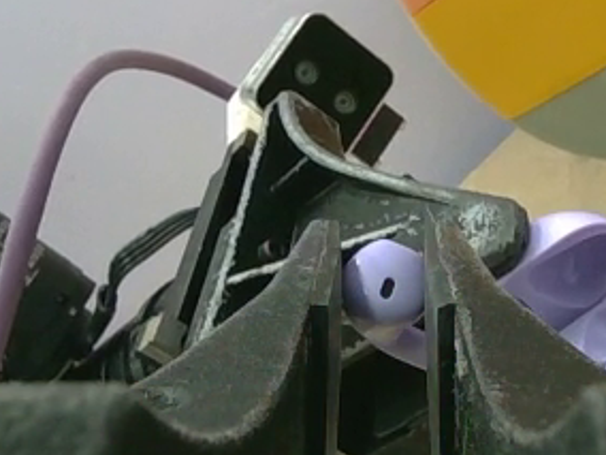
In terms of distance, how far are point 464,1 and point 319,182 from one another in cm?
21.4

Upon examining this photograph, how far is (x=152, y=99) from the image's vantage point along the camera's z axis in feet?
2.222

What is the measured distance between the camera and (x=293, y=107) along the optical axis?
0.817 ft

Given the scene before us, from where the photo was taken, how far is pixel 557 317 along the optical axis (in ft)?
0.542

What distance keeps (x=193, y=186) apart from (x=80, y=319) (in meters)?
0.434

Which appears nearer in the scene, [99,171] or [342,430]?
[342,430]

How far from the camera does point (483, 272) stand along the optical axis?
0.375ft

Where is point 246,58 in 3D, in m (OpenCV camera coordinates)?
(-0.045, -0.135, 0.670)

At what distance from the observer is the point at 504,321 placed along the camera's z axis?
9.6 cm

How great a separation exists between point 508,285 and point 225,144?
1.800 feet

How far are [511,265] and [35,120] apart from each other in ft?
1.920

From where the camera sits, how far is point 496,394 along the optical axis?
2.90 inches

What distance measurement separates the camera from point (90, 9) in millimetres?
649

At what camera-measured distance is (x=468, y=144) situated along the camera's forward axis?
706 millimetres

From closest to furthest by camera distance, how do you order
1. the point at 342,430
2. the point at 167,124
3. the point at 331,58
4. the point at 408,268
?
the point at 408,268, the point at 342,430, the point at 331,58, the point at 167,124

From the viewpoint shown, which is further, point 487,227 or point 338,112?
point 338,112

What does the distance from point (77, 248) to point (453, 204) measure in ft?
1.929

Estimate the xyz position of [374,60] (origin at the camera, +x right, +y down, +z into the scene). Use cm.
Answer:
(2.6, -6.0, 29.9)

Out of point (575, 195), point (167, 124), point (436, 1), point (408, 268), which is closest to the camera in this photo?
point (408, 268)

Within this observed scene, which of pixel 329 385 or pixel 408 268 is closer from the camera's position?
pixel 329 385

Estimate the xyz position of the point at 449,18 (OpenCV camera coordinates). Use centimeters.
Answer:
(7.4, -10.6, 41.5)

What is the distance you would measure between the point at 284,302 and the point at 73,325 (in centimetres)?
18.6

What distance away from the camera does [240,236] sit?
8.65 inches
